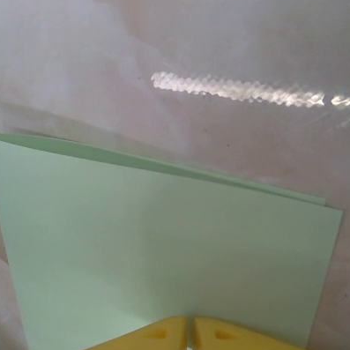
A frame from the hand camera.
tool tip to the sheet seen at (166, 241) along axis (inches):
0.2
horizontal and vertical gripper correction for the sheet seen at (166, 241) (inches):
left: 0.3, up: 1.0
